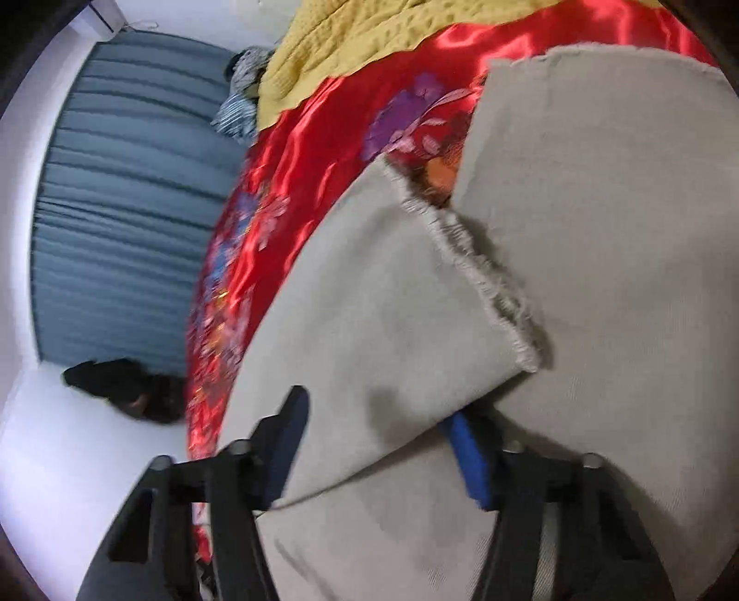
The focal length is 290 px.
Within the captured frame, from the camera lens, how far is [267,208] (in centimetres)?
40.2

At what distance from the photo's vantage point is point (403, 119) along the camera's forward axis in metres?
0.16

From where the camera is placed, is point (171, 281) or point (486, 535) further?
point (171, 281)

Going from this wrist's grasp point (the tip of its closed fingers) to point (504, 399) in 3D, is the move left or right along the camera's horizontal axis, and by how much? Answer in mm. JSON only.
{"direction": "right", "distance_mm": 41}

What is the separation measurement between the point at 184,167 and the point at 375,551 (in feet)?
7.66

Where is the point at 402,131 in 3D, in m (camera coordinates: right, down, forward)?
(0.019, -0.124, 0.157)

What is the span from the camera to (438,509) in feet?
0.29

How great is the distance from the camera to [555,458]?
0.213ft

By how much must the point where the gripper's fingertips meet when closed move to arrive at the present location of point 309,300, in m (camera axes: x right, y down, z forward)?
(-0.036, -0.047, 0.022)

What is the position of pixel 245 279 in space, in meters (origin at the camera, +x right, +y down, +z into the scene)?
(-0.203, -0.062, 0.414)

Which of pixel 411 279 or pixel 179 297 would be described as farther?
pixel 179 297

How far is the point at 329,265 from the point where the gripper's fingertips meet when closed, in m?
0.07

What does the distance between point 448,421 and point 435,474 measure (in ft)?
0.08

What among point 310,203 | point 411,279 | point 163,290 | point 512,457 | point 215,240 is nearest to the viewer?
point 512,457

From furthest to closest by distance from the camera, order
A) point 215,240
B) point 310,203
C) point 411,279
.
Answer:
point 215,240 > point 310,203 > point 411,279

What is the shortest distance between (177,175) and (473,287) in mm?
2335

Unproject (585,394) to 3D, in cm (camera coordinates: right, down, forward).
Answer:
(5.8, 2.1, 6.0)

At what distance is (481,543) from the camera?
2.73 inches

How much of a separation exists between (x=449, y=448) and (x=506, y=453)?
0.03 m

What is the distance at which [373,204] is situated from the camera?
11.9 cm

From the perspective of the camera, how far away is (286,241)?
0.963ft

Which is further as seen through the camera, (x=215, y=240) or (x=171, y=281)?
(x=171, y=281)

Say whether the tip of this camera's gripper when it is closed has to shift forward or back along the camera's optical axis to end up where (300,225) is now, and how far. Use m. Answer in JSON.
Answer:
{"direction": "forward", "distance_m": 0.140}

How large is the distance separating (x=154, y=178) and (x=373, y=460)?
240.5 centimetres

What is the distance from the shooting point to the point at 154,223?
1635 mm

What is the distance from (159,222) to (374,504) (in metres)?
2.43

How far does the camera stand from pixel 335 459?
122mm
